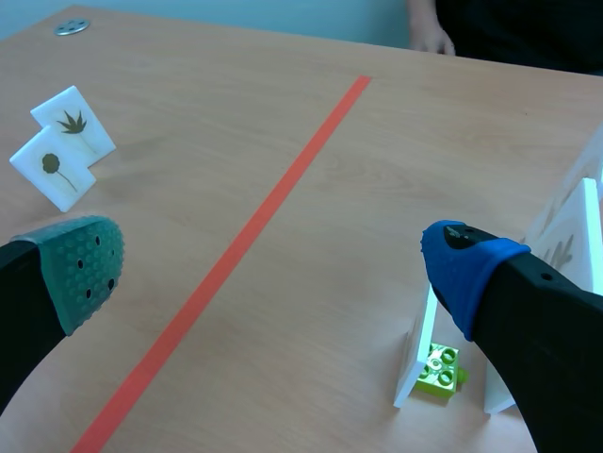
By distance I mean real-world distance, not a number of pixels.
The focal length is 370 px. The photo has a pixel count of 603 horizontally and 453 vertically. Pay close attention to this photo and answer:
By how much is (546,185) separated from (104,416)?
47.2cm

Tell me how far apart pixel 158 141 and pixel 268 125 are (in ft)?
0.501

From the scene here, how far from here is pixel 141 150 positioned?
492 mm

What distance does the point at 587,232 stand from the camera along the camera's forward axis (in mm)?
172

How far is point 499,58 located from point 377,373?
2.231 ft

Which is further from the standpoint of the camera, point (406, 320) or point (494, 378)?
point (406, 320)

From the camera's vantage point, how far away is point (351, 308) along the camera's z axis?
328 millimetres

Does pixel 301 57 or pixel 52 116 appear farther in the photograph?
pixel 301 57

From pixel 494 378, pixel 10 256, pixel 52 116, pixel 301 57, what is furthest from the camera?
pixel 301 57

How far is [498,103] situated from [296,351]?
1.349 ft

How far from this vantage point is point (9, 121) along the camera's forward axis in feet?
1.888

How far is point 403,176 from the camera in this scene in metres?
0.416

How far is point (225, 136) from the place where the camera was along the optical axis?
493mm

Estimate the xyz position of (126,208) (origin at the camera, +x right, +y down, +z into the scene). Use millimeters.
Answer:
(-211, -19, 429)

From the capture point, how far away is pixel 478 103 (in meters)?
0.484

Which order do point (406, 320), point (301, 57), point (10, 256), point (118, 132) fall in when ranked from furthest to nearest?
1. point (301, 57)
2. point (118, 132)
3. point (406, 320)
4. point (10, 256)

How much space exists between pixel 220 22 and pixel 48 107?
2.608ft

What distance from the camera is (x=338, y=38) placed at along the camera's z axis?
1052 millimetres

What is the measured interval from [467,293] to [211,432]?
0.837ft

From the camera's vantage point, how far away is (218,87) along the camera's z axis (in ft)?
1.864

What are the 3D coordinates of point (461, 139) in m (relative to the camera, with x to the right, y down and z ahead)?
(0.187, -0.104, 0.446)

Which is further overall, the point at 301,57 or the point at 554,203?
the point at 301,57

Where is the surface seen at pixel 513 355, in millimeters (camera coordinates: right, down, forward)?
(46, 29, 82)
